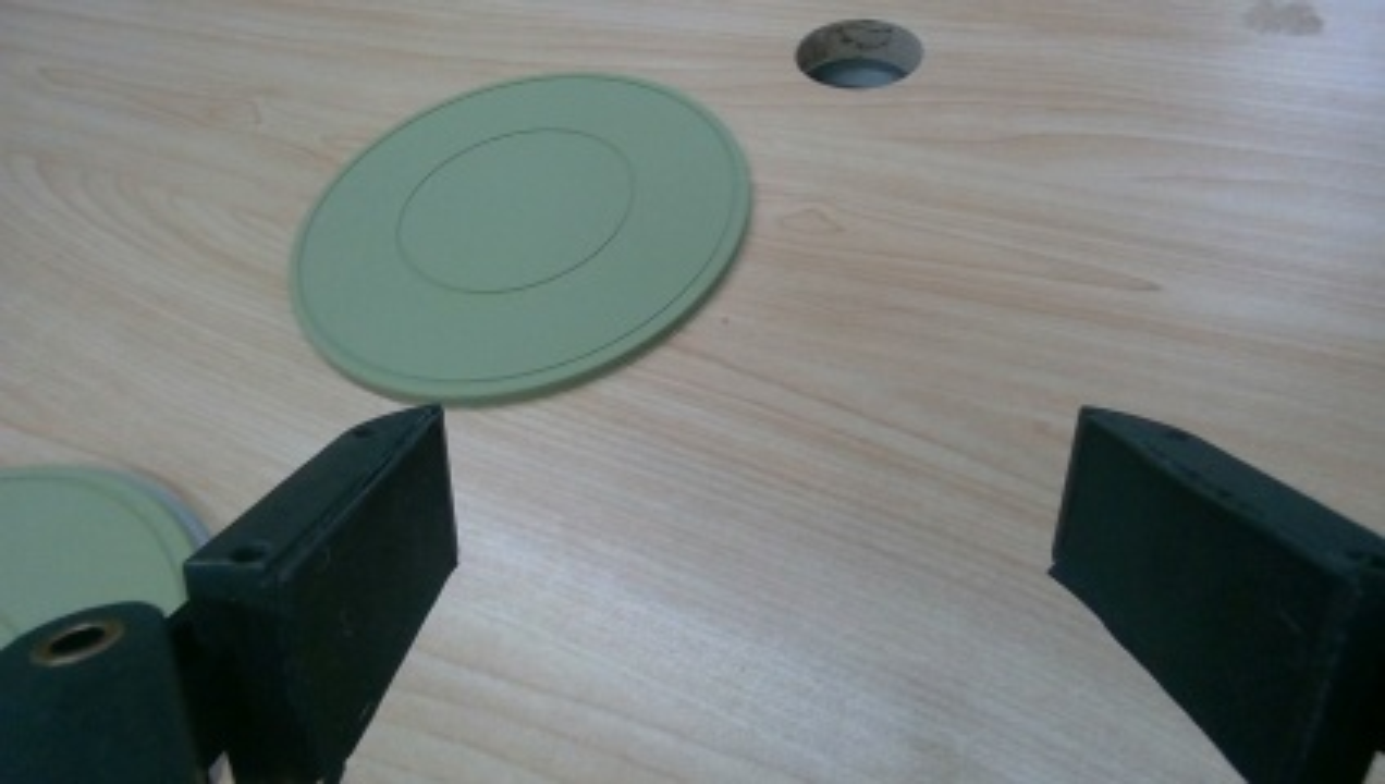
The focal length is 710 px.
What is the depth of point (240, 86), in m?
0.323
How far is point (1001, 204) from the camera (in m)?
0.226
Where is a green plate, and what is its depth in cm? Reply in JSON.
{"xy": [521, 236], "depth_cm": 24.2}
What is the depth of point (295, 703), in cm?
6.1
